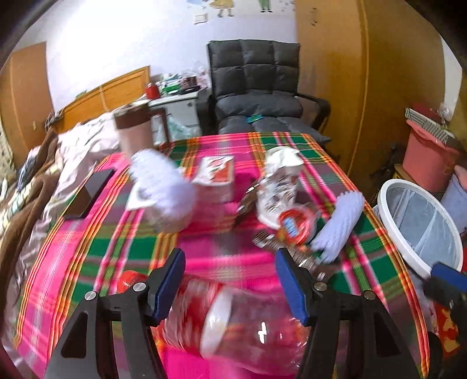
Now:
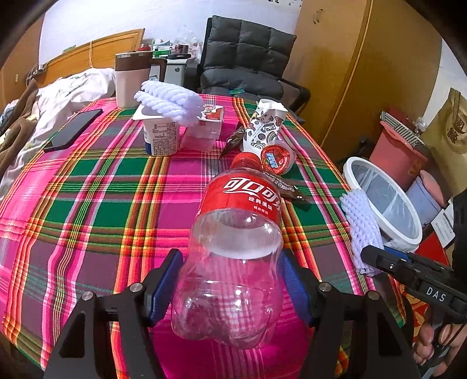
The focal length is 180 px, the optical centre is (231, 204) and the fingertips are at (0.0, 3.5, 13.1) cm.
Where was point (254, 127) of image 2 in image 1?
[267, 188]
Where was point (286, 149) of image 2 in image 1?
[305, 212]
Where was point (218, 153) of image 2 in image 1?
[230, 222]
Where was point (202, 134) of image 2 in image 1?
[211, 199]
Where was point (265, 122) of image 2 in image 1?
[278, 181]
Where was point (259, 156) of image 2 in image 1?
[276, 225]
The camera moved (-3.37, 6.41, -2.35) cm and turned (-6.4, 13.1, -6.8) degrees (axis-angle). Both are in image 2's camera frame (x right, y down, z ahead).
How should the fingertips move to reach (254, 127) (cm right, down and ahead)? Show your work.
Match in image 1: (267, 188)
Lens distortion: too large to triangulate
Depth by eye ≈ 22.1 cm
Right of the camera ≈ 3.0 cm
Down from the camera ≈ -10.1 cm
From the fingertips = (right, down, depth) - fingertips = (3.0, -10.1, 22.1) - (0.0, 3.5, 13.1) = (3.0, -13.6, 9.0) cm
Would the fingertips close on that exact spot? no
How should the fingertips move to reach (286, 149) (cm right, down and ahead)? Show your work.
Match in image 1: (305, 212)
Lens distortion: too large to triangulate
Depth by eye ≈ 20.7 cm
Right of the camera ≈ 6.8 cm
Down from the camera ≈ -6.8 cm
From the fingertips = (right, down, depth) - fingertips = (6.8, -6.8, 20.7) - (0.0, 3.5, 13.1) = (6.8, -10.3, 7.6) cm
Would the fingertips close on that exact spot? no
